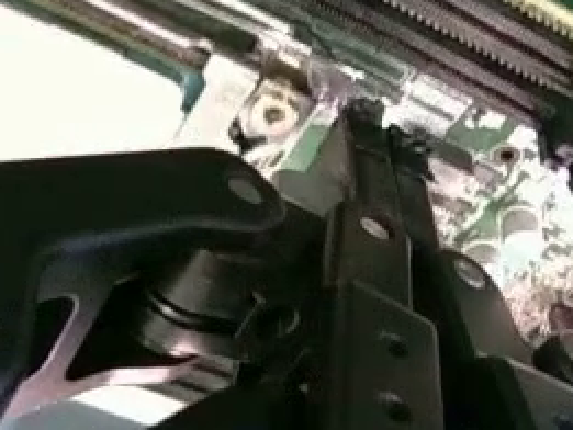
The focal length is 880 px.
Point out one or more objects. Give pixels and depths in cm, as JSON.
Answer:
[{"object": "cpu", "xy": [53, 84], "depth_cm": 15.4}]

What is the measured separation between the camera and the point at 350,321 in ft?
0.299

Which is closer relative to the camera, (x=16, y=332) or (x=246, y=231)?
(x=16, y=332)

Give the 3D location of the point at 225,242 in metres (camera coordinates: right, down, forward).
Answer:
(-0.008, 0.003, 0.110)

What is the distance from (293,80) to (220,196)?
0.049 meters

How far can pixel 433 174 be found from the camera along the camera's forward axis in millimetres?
163

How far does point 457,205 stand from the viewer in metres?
0.176

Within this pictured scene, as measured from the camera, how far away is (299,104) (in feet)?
0.515

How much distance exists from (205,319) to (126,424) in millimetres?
138

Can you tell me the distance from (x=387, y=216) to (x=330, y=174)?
0.74 inches

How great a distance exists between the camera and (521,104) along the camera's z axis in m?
0.152

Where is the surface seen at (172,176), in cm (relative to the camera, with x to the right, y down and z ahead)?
(-1.4, -0.5, 11.0)

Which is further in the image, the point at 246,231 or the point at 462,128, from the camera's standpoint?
the point at 462,128

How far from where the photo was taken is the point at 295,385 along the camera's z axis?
0.090 m

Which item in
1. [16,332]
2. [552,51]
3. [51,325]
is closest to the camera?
[16,332]

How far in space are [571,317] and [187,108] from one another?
0.100 m

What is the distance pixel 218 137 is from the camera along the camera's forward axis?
16.2 centimetres

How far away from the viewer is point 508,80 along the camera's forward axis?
0.149m
